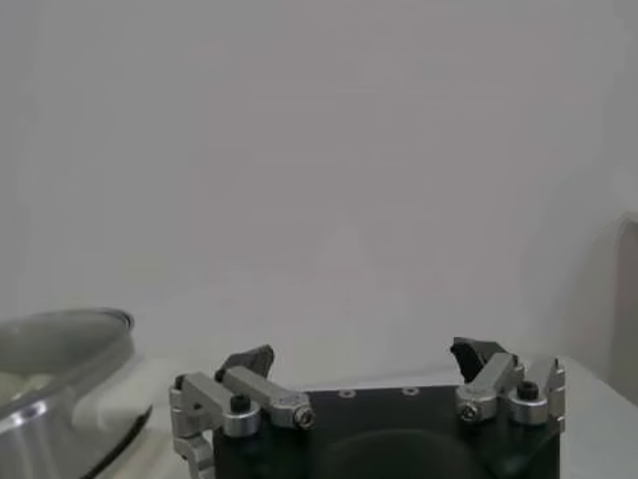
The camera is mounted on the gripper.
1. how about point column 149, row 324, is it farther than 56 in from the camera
No.
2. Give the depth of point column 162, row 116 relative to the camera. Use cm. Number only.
66.0
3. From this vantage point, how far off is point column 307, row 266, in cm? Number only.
69.5
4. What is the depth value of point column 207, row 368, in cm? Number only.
71.7
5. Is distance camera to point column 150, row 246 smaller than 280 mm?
No.
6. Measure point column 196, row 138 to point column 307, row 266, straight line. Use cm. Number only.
25.4
